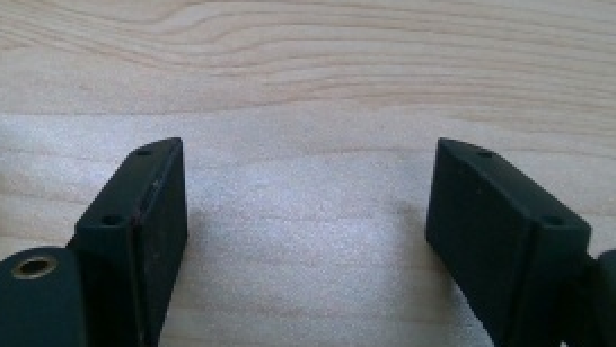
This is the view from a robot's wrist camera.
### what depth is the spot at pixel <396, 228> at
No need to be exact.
112 millimeters

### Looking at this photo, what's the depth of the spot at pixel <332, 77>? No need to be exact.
130 millimeters

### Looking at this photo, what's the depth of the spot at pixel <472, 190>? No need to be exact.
82 millimeters

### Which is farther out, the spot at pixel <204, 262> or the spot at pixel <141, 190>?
the spot at pixel <204, 262>

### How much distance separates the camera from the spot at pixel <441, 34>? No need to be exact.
140 millimeters

